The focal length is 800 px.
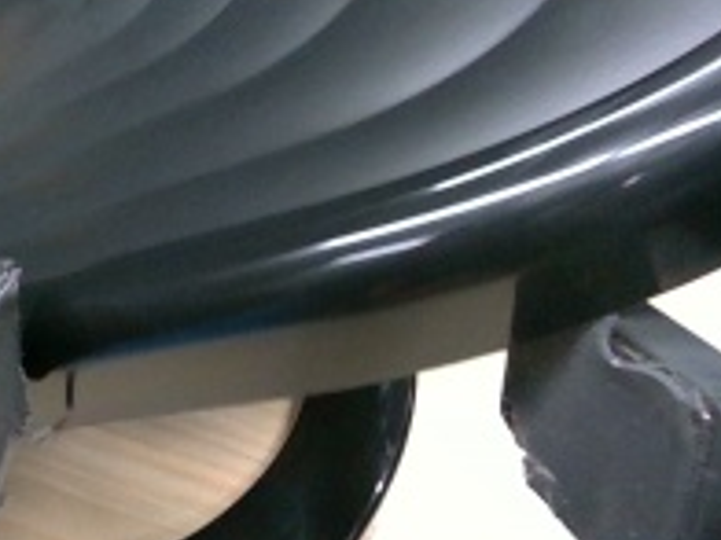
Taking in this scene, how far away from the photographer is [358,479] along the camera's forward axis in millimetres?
281

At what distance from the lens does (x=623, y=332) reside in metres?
0.09

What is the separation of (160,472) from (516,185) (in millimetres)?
224

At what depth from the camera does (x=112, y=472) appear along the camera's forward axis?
0.27m

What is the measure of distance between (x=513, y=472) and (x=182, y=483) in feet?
0.38

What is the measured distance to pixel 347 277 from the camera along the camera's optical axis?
0.09 metres

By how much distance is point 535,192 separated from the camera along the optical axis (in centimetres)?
8.6

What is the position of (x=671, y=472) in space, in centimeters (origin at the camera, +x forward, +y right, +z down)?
(7.7, 2.7, 1.8)

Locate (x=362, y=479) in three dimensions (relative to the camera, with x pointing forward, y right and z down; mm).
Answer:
(281, -1, 72)

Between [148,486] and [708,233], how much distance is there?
0.23 meters

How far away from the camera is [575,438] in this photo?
9.2cm

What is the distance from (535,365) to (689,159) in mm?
29

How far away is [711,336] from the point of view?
34.8 cm

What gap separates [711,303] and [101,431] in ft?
0.83

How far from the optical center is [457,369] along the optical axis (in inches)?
12.71

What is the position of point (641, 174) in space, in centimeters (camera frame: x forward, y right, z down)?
(8.5, 2.7, -0.9)

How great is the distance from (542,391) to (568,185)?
2.6 centimetres

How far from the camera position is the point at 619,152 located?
85 millimetres
